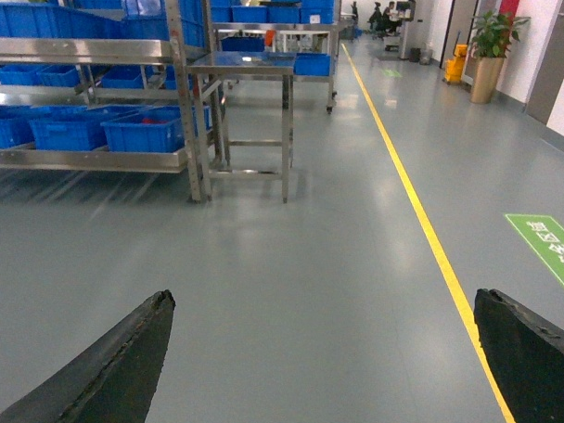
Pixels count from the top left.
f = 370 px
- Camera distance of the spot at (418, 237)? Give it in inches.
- About 76.4 in.
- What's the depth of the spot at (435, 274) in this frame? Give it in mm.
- Around 1670 mm.
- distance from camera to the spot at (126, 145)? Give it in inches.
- 78.6 in.
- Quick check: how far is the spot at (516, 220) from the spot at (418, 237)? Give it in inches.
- 25.4 in or so.
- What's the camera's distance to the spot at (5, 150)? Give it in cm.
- Roughly 202.4 cm.
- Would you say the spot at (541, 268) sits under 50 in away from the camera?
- no
